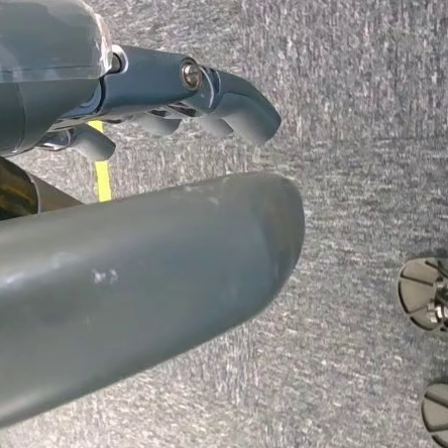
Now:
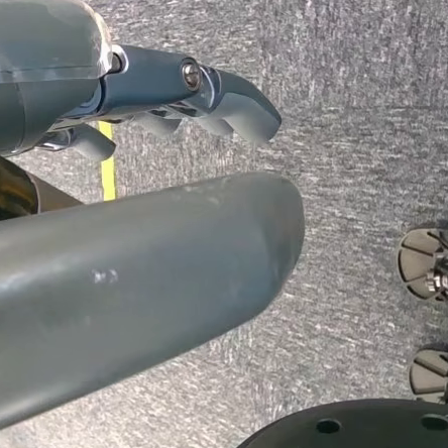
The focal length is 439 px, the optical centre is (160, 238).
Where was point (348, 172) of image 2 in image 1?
[341, 204]
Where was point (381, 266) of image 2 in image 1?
[383, 298]
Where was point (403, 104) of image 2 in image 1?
[389, 135]
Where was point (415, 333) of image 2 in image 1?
[423, 366]
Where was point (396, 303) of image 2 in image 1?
[400, 335]
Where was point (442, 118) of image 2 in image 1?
[429, 147]
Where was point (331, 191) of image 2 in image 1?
[326, 224]
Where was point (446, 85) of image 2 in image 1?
[429, 115]
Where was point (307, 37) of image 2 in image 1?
[290, 76]
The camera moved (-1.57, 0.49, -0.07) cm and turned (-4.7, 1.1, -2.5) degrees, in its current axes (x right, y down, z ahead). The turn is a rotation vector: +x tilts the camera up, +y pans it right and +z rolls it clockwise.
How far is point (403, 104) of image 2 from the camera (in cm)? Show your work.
Same point in image 1: (389, 135)
Lens distortion: small
Corrected for the turn = (389, 135) rotated by (4.7, -1.1, 2.5) degrees = (388, 108)
Parallax in x = 388 - 403 = -15 px
Pixels from centre = 388 - 160 = 228 px
Depth = (focal length * move right - pixels from centre * move ahead) / parallax = (439 * (-1.57) - 228 * (-0.07)) / (-15) = (-689.23 - (-15.96)) / (-15) = -673.27 / (-15) = 44.9 cm
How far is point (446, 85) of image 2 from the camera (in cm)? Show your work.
Same point in image 1: (429, 115)
Lens distortion: small
Corrected for the turn = (429, 115) rotated by (4.7, -1.1, 2.5) degrees = (430, 89)
Parallax in x = 430 - 446 = -16 px
Pixels from centre = 430 - 160 = 270 px
Depth = (focal length * move right - pixels from centre * move ahead) / parallax = (439 * (-1.57) - 270 * (-0.07)) / (-16) = (-689.23 - (-18.9)) / (-16) = -670.33 / (-16) = 41.9 cm
